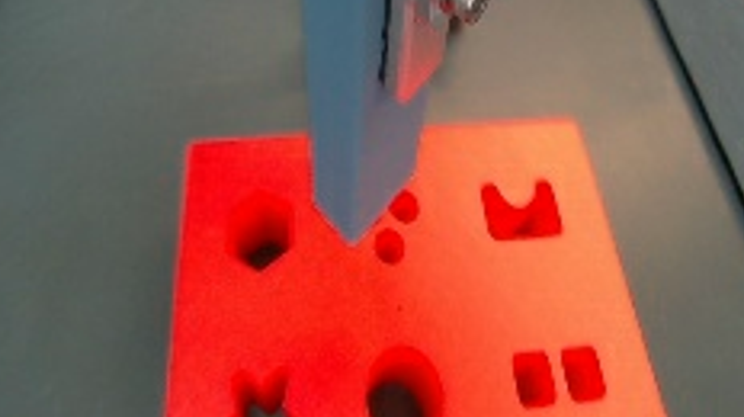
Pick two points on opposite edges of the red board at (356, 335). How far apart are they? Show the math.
Real size ≈ 22.5 cm
Edge pixels: (174, 335), (639, 335)
Apparent size = 639 − 174 = 465 px
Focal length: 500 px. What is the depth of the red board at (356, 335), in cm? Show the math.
Distance = focal length × real size ÷ apparent size = 500 × 22.5 ÷ 465 = 24.2 cm
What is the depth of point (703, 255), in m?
0.32
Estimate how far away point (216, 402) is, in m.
0.22
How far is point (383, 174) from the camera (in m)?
0.18
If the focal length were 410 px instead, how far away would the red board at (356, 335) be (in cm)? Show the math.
Distance = focal length × real size ÷ apparent size = 410 × 22.5 ÷ 465 = 19.8 cm
